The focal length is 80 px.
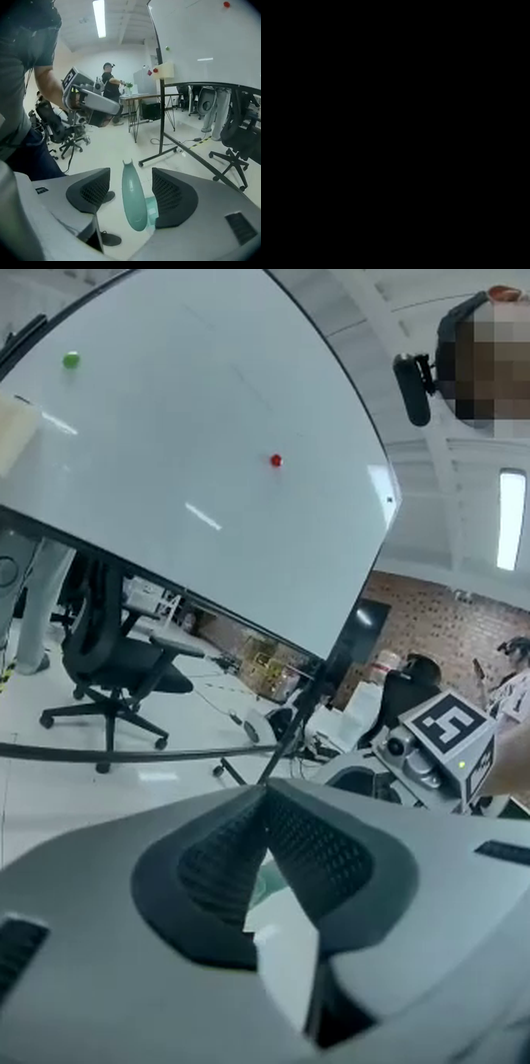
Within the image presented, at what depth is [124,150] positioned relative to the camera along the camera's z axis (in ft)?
4.603

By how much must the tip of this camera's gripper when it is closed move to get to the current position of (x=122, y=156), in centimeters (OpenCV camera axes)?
(-12.7, 39.1, 115.0)

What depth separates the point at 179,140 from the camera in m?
1.341

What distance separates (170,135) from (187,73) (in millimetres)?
1371

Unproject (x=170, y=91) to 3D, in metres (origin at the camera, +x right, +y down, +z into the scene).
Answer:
(1.887, -1.866, 3.208)

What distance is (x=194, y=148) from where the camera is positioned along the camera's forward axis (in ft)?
3.447

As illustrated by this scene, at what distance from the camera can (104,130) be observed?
2346 millimetres

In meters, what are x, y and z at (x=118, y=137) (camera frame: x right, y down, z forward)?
(-0.276, 0.178, 1.835)

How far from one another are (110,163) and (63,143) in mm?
1573

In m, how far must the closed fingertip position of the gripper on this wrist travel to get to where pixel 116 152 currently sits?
1.340

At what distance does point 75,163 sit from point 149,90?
2951 millimetres

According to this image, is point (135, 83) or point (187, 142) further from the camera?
point (135, 83)

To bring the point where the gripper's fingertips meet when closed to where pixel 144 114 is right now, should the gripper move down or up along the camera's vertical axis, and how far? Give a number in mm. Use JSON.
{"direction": "up", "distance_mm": 591}

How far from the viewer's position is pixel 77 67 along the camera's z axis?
2.108 m

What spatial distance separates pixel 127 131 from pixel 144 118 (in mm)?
910

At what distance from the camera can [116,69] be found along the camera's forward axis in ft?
8.258

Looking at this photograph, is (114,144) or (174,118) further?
(174,118)

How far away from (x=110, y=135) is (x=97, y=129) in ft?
2.539

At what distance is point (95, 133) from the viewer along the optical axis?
225.1cm

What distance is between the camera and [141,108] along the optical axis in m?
2.700

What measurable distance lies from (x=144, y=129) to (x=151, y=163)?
113.6 centimetres

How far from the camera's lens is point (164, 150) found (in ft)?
3.909

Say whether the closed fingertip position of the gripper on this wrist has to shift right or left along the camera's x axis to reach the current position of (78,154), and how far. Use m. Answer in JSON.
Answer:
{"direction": "left", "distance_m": 1.111}

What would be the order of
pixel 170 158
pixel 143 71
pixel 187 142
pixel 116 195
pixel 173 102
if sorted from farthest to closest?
pixel 173 102, pixel 143 71, pixel 187 142, pixel 170 158, pixel 116 195

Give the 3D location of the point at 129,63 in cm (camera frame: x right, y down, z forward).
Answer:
(-3.6, -271.4, 250.1)

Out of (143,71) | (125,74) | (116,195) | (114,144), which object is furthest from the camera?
(125,74)

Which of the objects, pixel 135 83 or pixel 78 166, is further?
pixel 135 83
